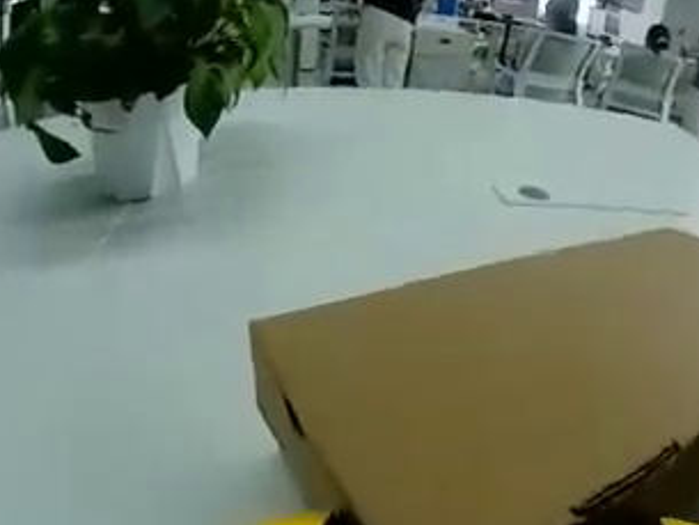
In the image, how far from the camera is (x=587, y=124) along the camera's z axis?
2.979 ft

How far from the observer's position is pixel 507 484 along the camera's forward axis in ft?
0.302

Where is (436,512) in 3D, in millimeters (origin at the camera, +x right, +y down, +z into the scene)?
(15, 51, 89)

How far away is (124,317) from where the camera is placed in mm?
365

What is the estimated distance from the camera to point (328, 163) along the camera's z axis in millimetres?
632

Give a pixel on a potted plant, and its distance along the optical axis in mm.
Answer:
[138,46], 408 mm

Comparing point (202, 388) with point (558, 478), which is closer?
point (558, 478)

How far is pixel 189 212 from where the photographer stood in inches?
20.31

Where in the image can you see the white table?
[19,393]

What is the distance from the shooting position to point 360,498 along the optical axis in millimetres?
97

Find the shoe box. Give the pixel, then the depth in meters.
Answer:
(546,393), 0.119 meters

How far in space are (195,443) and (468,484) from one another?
217 mm

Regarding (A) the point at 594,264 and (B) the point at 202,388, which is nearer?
(A) the point at 594,264

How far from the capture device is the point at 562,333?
14.6 cm

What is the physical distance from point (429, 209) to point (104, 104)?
14.89 inches

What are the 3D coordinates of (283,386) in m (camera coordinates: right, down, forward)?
(-0.022, 0.037, 0.147)

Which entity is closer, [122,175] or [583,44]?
[122,175]

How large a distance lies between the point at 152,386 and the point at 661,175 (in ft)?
2.571

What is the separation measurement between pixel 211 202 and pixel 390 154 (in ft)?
0.866

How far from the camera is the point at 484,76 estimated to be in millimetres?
2945
